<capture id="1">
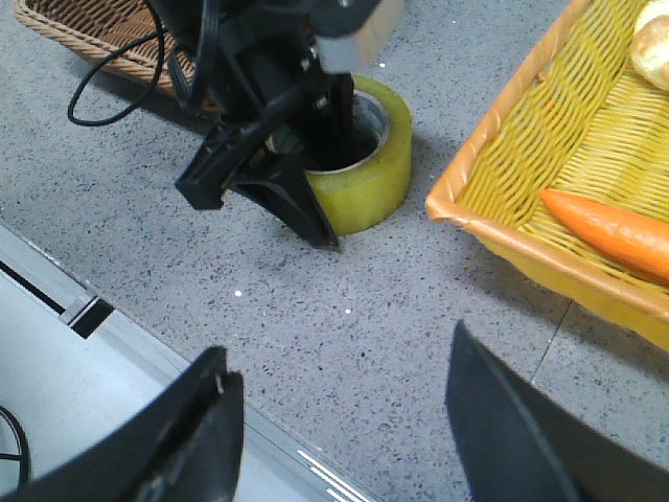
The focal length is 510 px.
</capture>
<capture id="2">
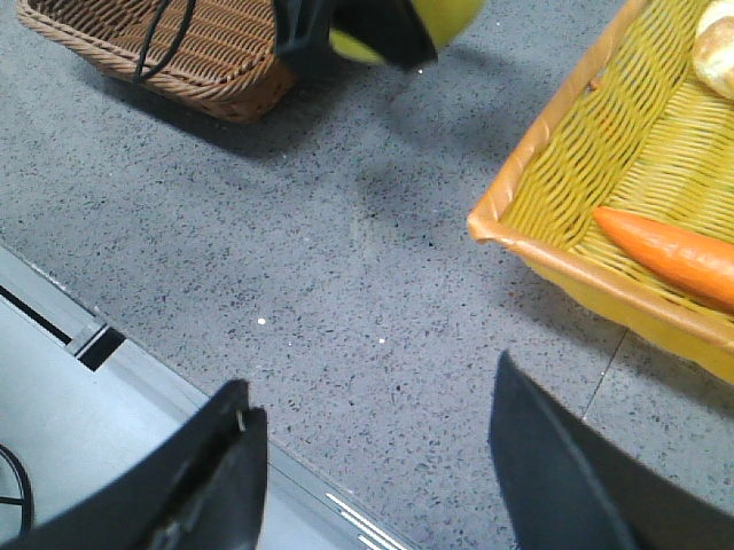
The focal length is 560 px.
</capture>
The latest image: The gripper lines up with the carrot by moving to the right.
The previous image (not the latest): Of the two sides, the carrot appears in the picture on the right.
